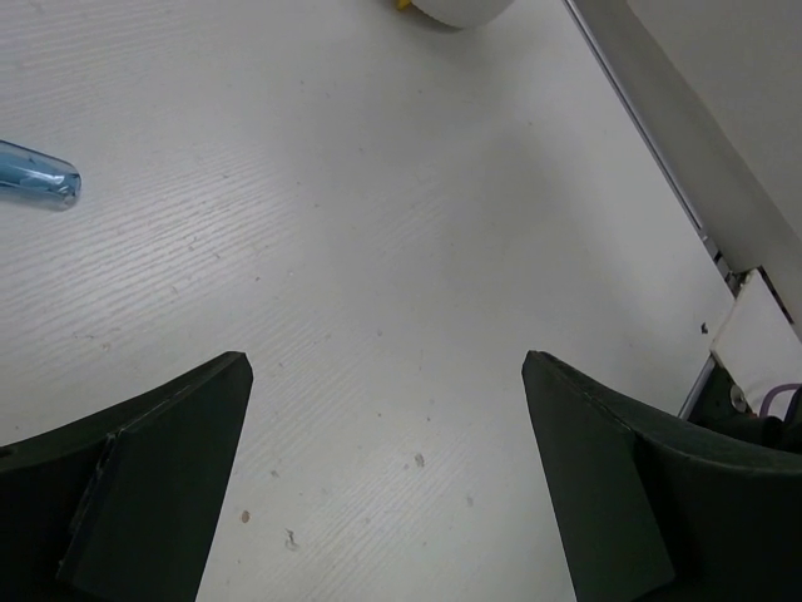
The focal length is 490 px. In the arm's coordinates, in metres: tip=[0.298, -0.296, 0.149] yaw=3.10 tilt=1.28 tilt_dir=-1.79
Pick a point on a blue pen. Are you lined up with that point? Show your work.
Blue pen: at (35, 173)
Spot straight below the gripper: (261, 414)
Gap right in the picture ≈ -0.119 m
Gap up in the picture ≈ 0.099 m
Picture right, in the arm's axes = (cos(yaw), sin(yaw)) = (cos(3.10), sin(3.10)) = (-0.999, 0.042)
Picture up, in the arm's axes = (-sin(yaw), cos(yaw)) = (-0.042, -0.999)
Move = gap right * picture right + gap up * picture up = -0.119 * (-0.999, 0.042) + 0.099 * (-0.042, -0.999) = (0.115, -0.104) m
Goal = tip + move = (0.298, -0.296) + (0.115, -0.104) = (0.413, -0.400) m
Length of the move = sqrt(0.115^2 + (-0.104)^2) = 0.155 m
Lined up (within 0.02 m)? 0.155 >= 0.02, so no
